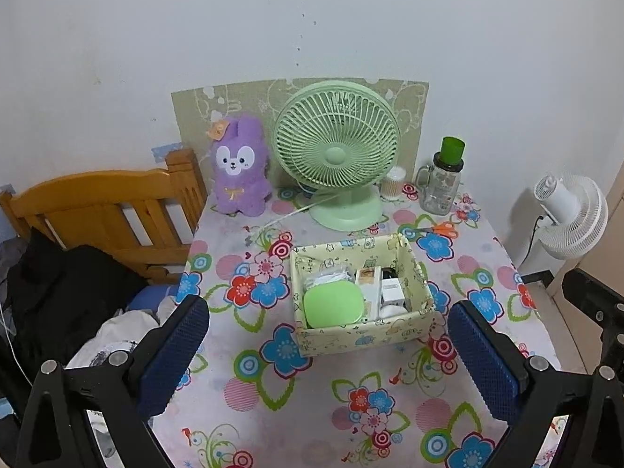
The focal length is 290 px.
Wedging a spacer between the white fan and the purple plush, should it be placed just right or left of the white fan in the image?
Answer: left
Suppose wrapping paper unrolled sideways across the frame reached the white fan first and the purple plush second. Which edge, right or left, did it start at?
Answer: right
